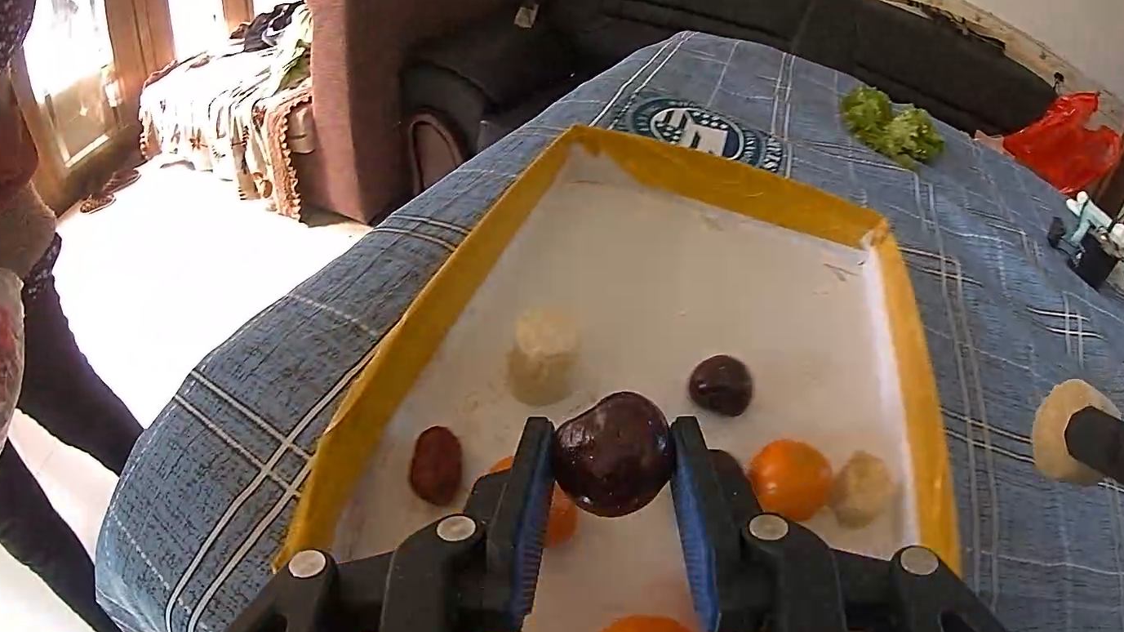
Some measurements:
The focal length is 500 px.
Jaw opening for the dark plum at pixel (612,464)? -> approximately 2.9 centimeters
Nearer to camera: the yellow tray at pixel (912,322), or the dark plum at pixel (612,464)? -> the dark plum
